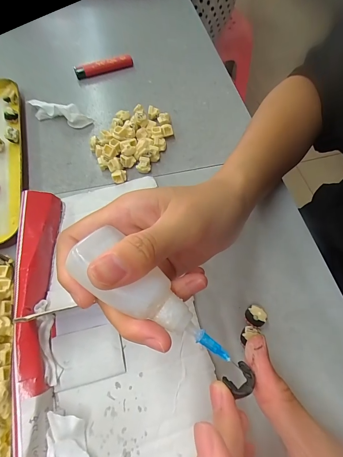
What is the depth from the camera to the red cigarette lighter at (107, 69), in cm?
36.4
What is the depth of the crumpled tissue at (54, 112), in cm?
31.4
